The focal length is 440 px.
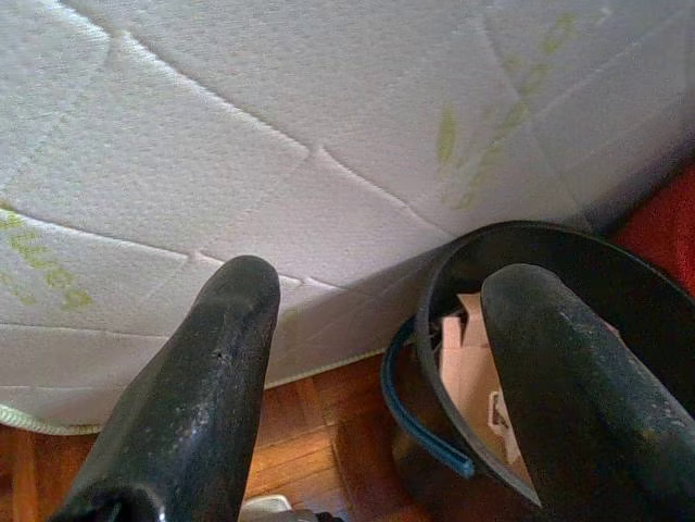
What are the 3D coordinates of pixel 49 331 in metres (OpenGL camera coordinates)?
(-0.199, -0.048, -0.288)

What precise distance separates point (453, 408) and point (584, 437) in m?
0.270

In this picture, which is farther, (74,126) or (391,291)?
(391,291)

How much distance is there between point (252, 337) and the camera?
7.6cm

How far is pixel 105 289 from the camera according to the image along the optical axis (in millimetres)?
271

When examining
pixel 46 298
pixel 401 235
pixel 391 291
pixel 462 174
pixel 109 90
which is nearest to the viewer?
pixel 109 90

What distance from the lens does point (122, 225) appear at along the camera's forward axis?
228 mm

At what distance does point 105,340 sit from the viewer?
1.071 ft

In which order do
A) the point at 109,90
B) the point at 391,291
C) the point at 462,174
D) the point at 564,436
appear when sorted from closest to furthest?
the point at 564,436, the point at 109,90, the point at 462,174, the point at 391,291

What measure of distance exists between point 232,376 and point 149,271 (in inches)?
9.17

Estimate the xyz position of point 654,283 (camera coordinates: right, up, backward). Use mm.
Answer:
(304, -25, -444)

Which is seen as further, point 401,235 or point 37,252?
point 401,235

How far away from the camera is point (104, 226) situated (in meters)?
0.224

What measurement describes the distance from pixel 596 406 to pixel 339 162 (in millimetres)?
207

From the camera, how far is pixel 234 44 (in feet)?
0.547

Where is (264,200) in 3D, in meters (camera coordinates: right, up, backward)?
(-0.051, 0.033, -0.253)

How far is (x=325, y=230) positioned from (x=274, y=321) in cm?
21.6

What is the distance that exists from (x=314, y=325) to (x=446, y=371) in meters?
0.143

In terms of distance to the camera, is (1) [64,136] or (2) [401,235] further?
(2) [401,235]

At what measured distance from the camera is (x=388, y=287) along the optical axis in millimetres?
447

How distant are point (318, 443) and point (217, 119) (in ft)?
1.591

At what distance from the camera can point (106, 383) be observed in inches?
15.59

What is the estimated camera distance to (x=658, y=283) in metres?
0.442
